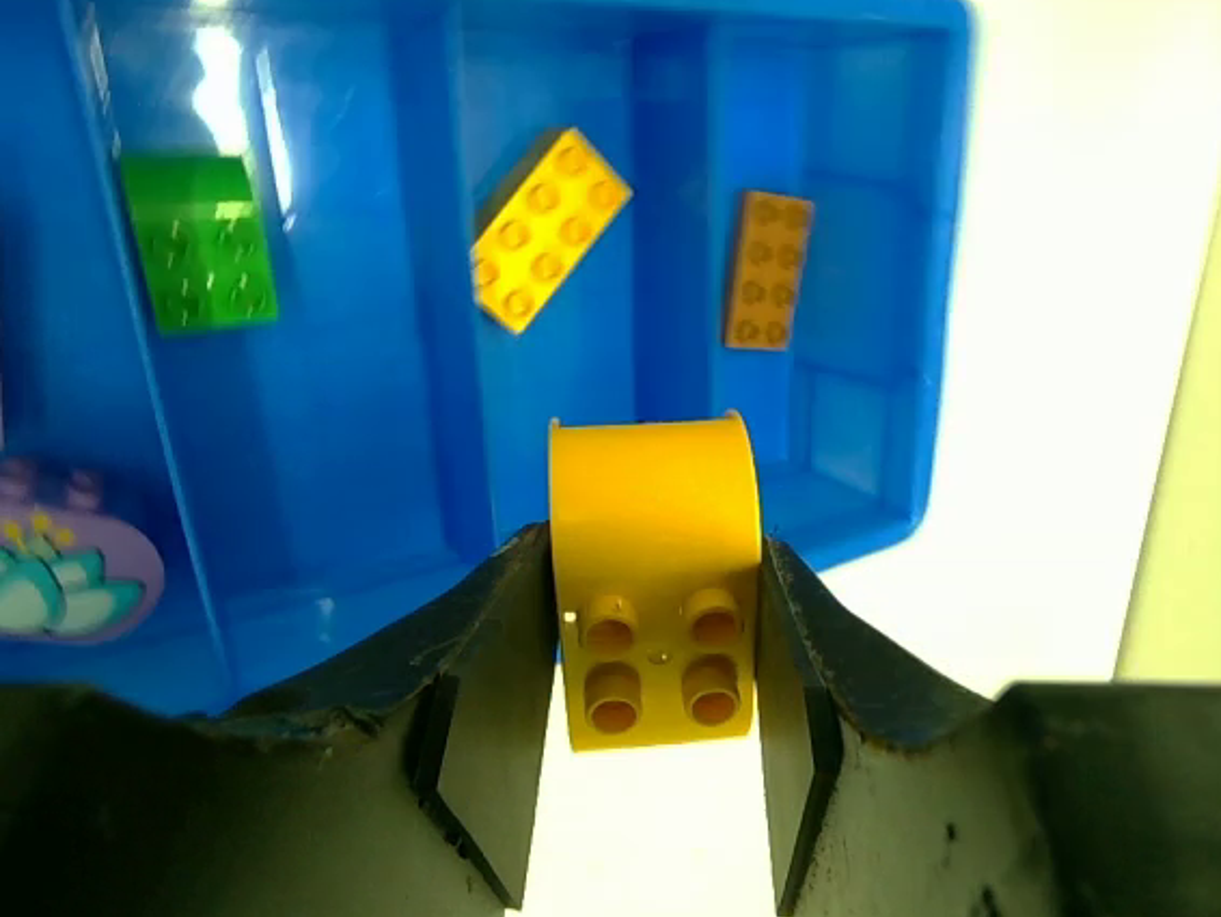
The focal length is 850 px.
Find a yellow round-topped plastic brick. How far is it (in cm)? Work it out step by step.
Pixel: (652, 499)
Opposite edges: (651, 423), (667, 742)
Size in pixels = sqrt((667 - 651)^2 + (742 - 423)^2) = 319 px
Real size ≈ 5.2 cm
Distance = focal length * real size / size in pixels = 850 * 5.2 / 319 = 13.9 cm
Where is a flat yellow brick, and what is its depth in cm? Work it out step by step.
Pixel: (549, 229)
Opposite edges: (504, 200), (581, 260)
Size in pixels = sqrt((581 - 504)^2 + (260 - 200)^2) = 98 px
Real size ≈ 3.2 cm
Distance = focal length * real size / size in pixels = 850 * 3.2 / 98 = 27.8 cm
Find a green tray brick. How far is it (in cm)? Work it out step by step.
Pixel: (199, 242)
Opposite edges: (181, 149), (217, 329)
Size in pixels = sqrt((217 - 181)^2 + (329 - 149)^2) = 184 px
Real size ≈ 5.0 cm
Distance = focal length * real size / size in pixels = 850 * 5.0 / 184 = 23.1 cm
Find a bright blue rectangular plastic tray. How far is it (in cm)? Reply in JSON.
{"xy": [863, 63], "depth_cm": 31.0}
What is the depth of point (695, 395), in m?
0.306
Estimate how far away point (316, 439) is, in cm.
28.2
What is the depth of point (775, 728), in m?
0.105
